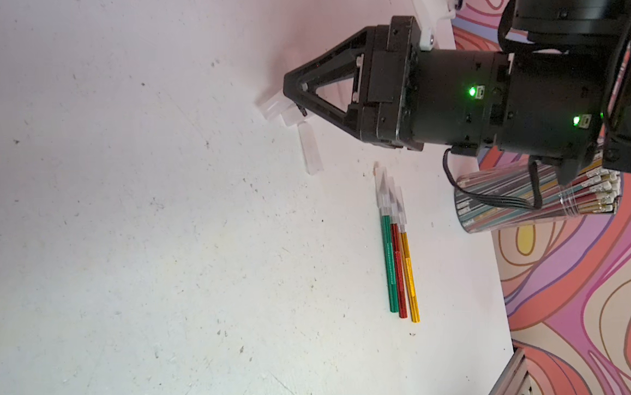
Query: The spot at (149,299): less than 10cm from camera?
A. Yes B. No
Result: B. No
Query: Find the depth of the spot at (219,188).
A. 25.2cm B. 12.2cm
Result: A. 25.2cm
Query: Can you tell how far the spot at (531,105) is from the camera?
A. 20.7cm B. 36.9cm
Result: A. 20.7cm
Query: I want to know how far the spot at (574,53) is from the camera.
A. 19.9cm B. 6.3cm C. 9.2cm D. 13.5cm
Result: A. 19.9cm
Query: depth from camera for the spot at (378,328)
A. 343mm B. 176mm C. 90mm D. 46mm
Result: A. 343mm
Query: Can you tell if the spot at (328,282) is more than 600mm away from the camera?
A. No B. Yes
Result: A. No
